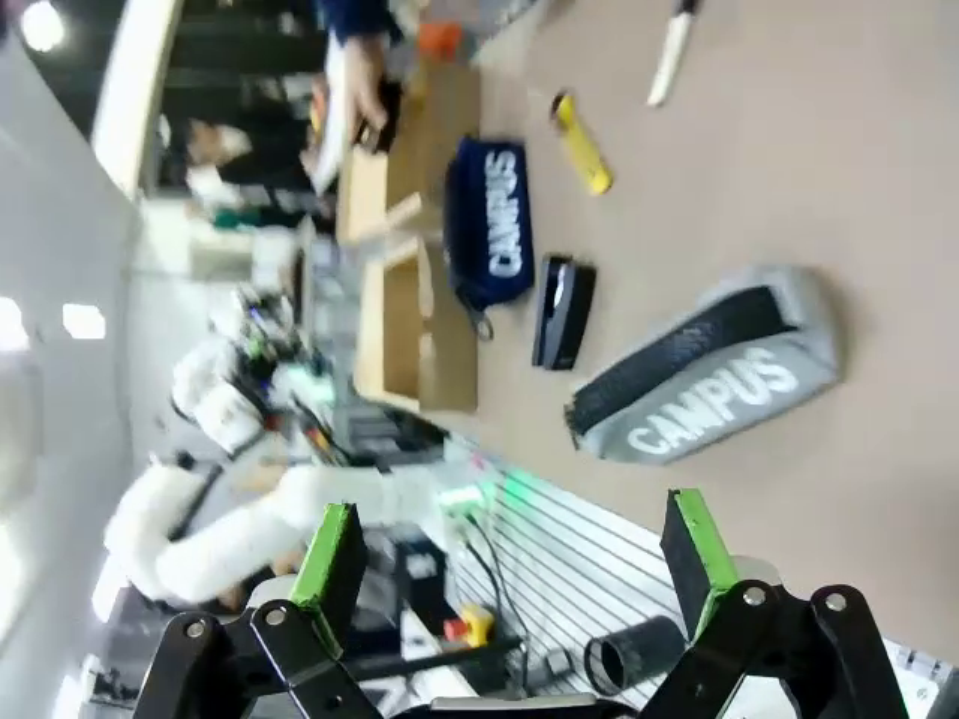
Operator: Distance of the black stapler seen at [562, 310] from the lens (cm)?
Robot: 52.1 centimetres
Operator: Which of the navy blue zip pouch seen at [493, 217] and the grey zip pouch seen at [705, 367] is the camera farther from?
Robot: The navy blue zip pouch
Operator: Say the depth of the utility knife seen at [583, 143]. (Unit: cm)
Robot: 51.1 centimetres
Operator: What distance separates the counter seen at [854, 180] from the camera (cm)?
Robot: 27.7 centimetres
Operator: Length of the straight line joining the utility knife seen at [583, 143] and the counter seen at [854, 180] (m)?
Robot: 0.290 metres
